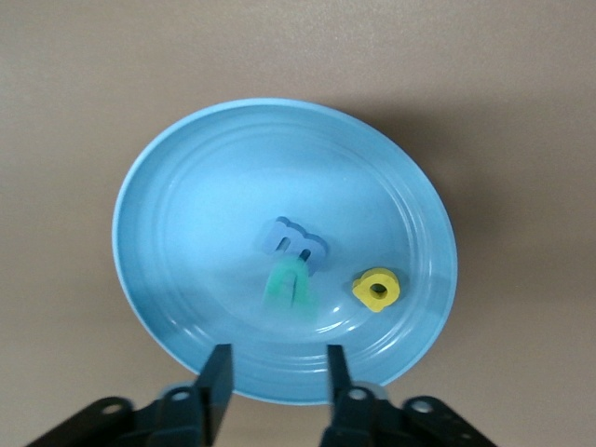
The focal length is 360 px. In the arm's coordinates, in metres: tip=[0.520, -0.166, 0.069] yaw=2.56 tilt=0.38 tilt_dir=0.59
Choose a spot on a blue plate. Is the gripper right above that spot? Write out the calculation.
Blue plate: pixel (245, 163)
Spot straight below the gripper: (300, 281)
Offset right in the image ≈ -0.029 m
Offset up in the image ≈ 0.074 m
Image right, in the arm's axes = (cos(yaw), sin(yaw)) = (cos(2.56), sin(2.56)) = (-0.836, 0.549)
Image up, in the arm's axes = (-sin(yaw), cos(yaw)) = (-0.549, -0.836)
Move = offset right × image right + offset up × image up = -0.029 × (-0.836, 0.549) + 0.074 × (-0.549, -0.836) = (-0.016, -0.078) m
New position = tip + move = (0.520, -0.166) + (-0.016, -0.078) = (0.504, -0.244) m
Length of the move = √((-0.016)² + (-0.078)²) = 0.080 m
Lined up (within 0.02 m)? 0.080 ≥ 0.02, so no
